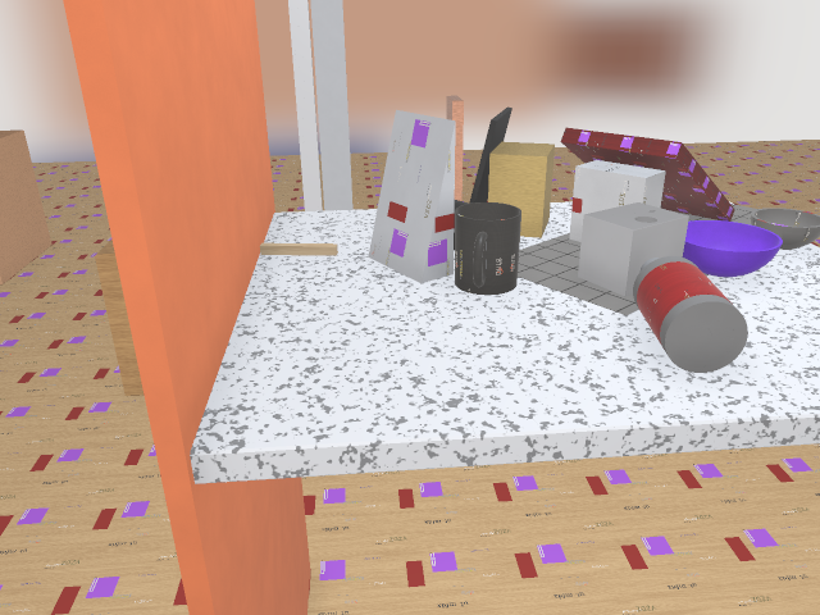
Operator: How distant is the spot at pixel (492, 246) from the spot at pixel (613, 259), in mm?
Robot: 138 mm
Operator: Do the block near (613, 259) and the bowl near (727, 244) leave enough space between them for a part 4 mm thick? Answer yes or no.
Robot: Yes
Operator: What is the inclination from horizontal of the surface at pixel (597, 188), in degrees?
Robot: 90 deg
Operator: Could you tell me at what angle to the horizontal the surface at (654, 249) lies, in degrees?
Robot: 90 deg
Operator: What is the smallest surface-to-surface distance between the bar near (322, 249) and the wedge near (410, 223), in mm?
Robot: 43 mm
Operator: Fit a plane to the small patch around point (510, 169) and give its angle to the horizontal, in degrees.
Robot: 90 deg
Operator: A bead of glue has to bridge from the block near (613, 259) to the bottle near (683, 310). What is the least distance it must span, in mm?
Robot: 13 mm
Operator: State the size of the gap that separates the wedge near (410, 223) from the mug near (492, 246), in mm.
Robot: 9 mm
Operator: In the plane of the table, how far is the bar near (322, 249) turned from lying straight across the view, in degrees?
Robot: 4 deg
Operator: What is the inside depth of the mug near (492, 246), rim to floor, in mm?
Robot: 84 mm
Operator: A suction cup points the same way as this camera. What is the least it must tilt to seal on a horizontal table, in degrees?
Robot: 66 deg
